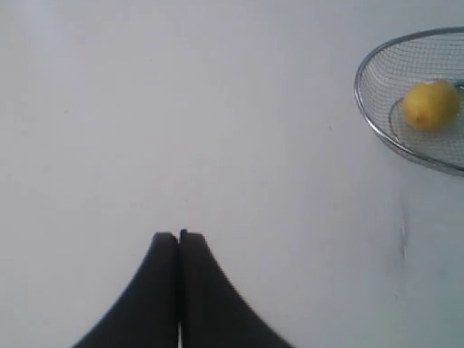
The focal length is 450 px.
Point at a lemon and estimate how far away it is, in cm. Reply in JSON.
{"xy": [429, 105], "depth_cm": 49.8}
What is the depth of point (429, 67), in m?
0.584
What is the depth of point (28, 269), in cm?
51.6
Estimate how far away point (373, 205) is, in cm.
50.3
